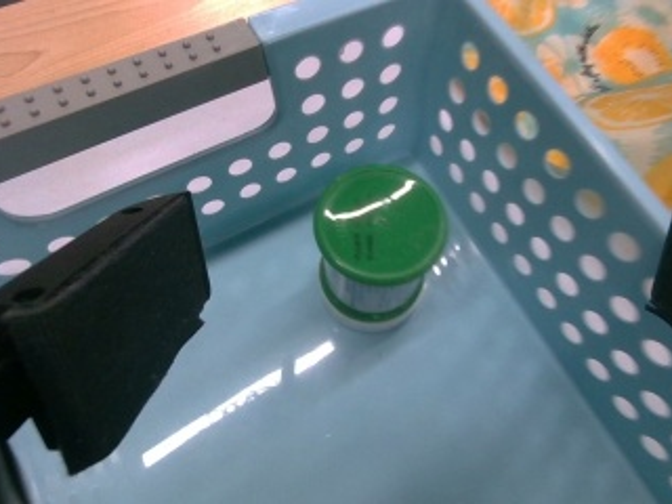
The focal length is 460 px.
The camera depth at the jar is 132 mm.
Edge to edge, the jar spans 37 mm.
